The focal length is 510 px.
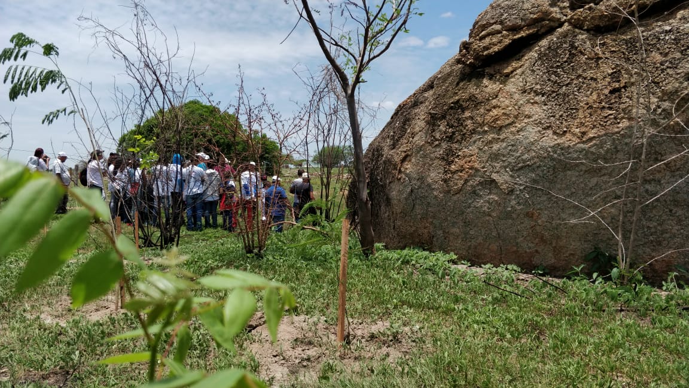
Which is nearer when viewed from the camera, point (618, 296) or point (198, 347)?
point (198, 347)

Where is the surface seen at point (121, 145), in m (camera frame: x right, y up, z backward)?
(-3.75, 0.82, -8.51)

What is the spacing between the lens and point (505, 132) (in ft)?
19.8

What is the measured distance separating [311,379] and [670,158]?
13.4 feet

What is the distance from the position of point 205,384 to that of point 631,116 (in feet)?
18.8

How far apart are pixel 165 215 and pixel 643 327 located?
24.5 ft

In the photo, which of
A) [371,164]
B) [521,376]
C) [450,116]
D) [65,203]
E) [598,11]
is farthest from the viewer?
[65,203]

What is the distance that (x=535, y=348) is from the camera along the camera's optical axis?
3.77 m

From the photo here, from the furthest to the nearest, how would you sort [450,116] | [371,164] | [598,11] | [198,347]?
[371,164], [450,116], [598,11], [198,347]

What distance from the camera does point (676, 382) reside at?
125 inches

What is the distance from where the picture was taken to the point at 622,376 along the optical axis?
11.0 ft

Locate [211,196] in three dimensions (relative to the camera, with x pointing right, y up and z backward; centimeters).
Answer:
(-271, -5, -1033)

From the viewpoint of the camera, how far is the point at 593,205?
5551mm

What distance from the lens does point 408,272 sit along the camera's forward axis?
6.04 m

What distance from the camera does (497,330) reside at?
4.11 m

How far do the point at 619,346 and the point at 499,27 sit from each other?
4.17 m

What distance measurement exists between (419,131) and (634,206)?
9.39 feet

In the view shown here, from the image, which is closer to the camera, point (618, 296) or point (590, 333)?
point (590, 333)

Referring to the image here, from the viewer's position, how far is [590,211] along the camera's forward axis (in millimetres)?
5508

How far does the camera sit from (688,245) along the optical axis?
17.0 ft

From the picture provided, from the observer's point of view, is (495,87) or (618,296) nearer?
(618,296)

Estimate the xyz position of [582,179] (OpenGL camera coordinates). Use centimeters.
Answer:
(261, 15, -556)

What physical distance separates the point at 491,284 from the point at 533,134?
1.78 metres
